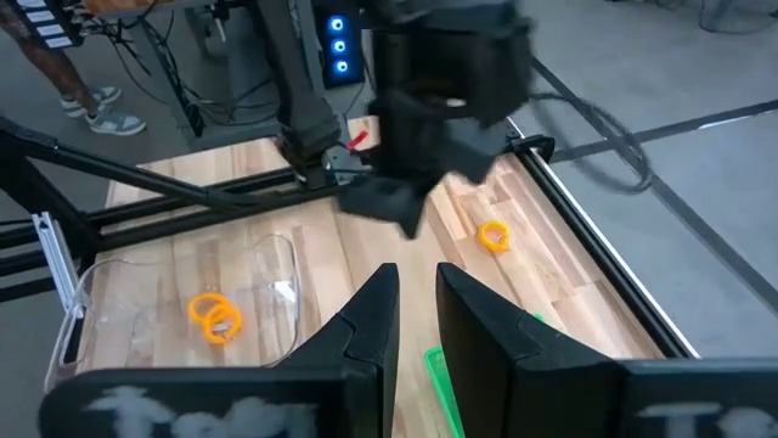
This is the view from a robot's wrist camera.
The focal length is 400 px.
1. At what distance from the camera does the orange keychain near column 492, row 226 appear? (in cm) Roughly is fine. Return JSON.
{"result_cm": 62}
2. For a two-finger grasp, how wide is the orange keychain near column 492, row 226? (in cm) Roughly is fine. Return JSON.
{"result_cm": 5}
